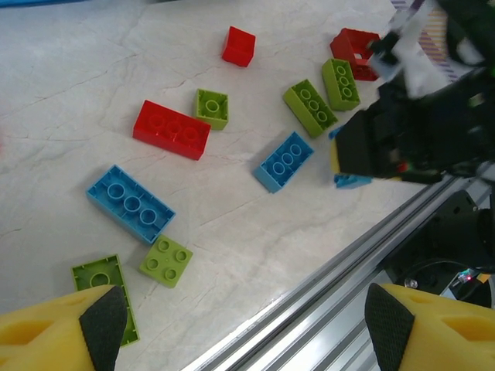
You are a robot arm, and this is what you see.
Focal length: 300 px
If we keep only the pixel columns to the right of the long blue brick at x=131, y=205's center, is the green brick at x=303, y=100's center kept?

Yes

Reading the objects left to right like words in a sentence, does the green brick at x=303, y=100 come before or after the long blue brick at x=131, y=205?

After

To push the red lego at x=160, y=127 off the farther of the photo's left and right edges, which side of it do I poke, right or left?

Left

